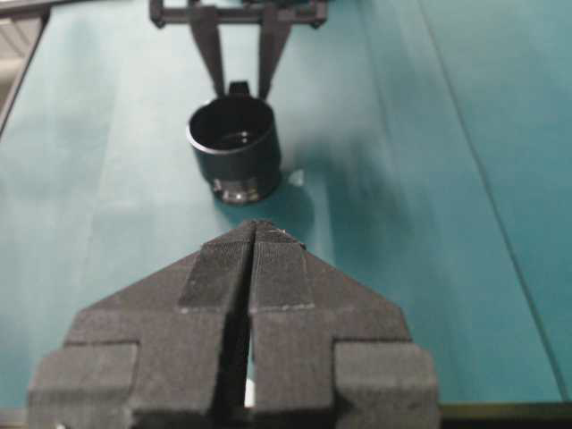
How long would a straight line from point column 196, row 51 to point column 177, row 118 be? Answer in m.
0.102 m
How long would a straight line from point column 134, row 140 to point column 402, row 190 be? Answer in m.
0.250 m
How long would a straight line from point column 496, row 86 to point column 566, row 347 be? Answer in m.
0.258 m
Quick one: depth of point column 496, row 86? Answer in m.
0.532 m.
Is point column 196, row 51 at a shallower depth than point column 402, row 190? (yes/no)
no
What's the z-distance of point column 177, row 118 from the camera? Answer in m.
Point column 177, row 118 sits about 0.551 m away.
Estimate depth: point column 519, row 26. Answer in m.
About 0.581 m from the camera.
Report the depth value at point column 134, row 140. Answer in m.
0.539 m, roughly.
